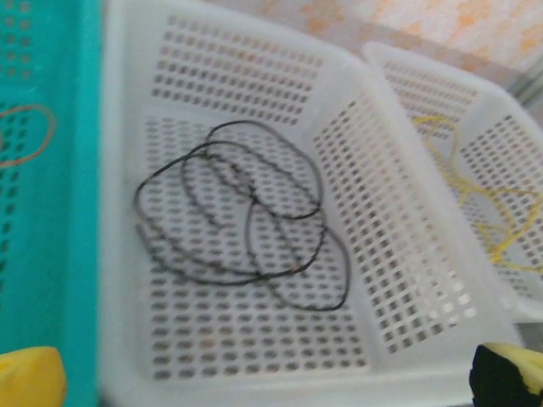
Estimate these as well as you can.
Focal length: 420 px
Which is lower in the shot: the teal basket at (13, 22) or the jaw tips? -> the jaw tips
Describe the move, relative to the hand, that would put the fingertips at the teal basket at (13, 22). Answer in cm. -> left by 19.7; up by 6.4; forward by 28.3
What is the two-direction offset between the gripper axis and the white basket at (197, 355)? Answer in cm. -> left by 4.5; down by 13.7
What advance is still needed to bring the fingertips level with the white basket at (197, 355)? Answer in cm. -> 14.1
